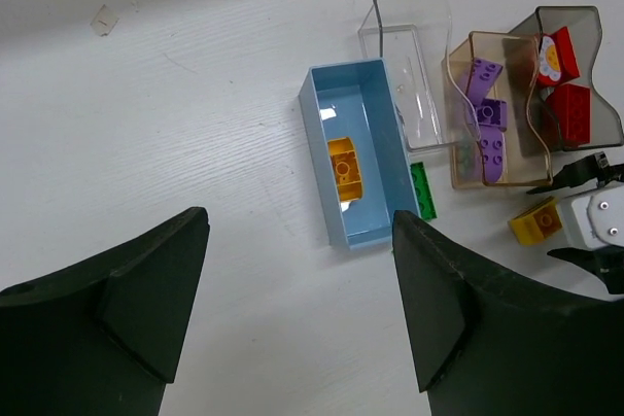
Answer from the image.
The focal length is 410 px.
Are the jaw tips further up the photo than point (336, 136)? no
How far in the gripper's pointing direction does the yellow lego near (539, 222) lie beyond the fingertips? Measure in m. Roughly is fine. approximately 0.16 m
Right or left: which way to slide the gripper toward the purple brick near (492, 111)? right
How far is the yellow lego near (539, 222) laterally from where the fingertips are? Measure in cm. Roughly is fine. right by 26 cm
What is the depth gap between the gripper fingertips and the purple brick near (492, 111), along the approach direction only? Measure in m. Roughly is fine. approximately 0.26 m
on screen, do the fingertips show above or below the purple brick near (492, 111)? below
